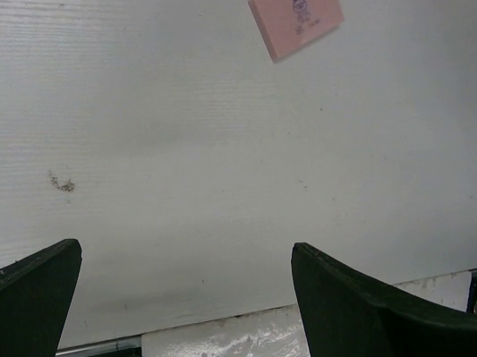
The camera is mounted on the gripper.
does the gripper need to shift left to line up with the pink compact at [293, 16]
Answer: no
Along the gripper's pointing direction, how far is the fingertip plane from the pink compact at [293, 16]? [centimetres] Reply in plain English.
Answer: The approach depth from the fingertips to the pink compact at [293, 16] is about 22 cm.
